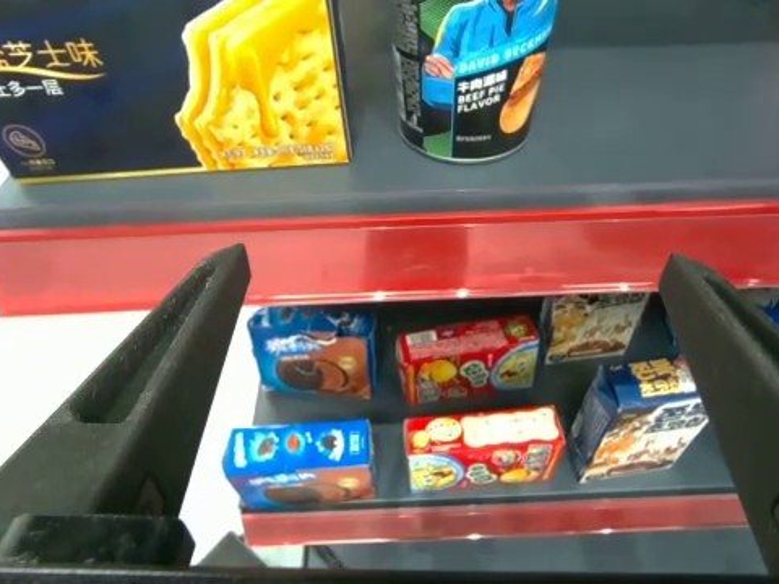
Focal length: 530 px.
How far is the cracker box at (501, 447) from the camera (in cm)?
47.9
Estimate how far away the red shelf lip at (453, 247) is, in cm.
25.2
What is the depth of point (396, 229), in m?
0.234
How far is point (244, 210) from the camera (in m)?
0.238
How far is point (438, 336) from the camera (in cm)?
54.1
